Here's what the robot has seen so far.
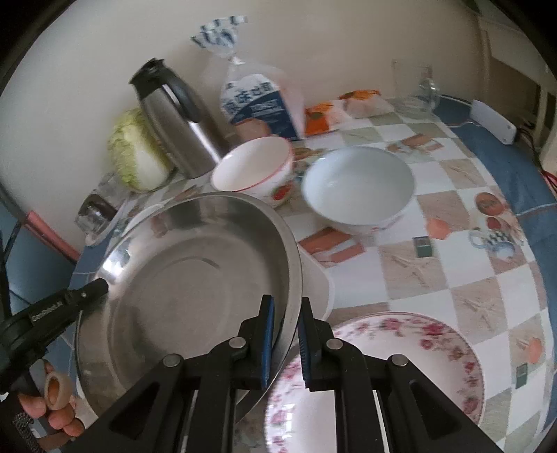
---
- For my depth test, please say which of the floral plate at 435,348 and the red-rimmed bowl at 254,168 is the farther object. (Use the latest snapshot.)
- the red-rimmed bowl
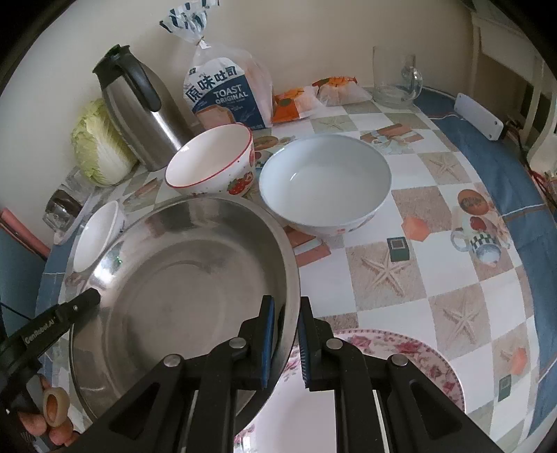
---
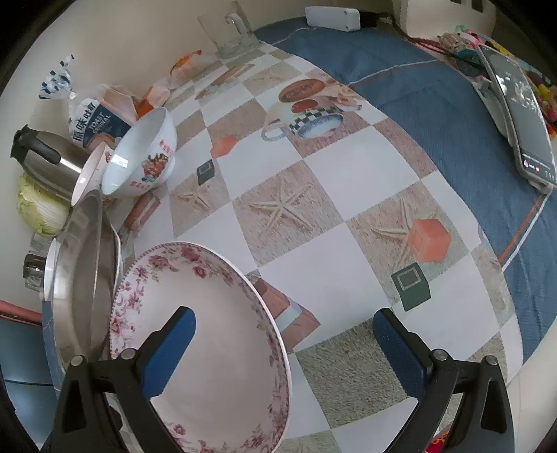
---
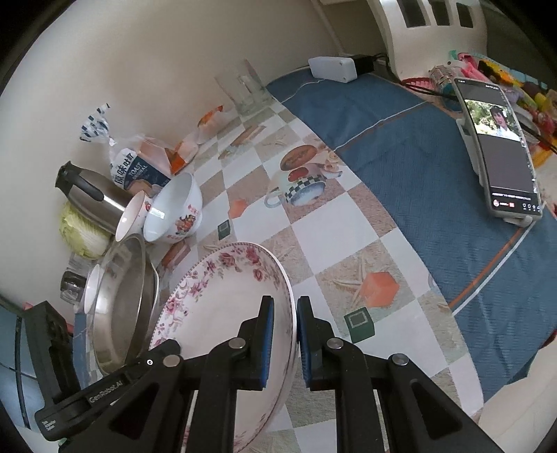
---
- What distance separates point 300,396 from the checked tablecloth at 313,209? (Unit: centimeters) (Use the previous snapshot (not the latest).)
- 12.6 cm
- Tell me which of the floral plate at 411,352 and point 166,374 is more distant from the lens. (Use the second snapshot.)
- the floral plate at 411,352
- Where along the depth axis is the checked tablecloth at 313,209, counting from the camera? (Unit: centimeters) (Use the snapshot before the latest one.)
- 14.4 cm
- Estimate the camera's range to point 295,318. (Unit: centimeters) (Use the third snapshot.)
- 12.9 cm
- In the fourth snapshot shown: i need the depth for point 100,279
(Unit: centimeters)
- 32.3 cm
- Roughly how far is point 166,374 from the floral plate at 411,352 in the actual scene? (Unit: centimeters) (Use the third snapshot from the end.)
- 14.9 cm
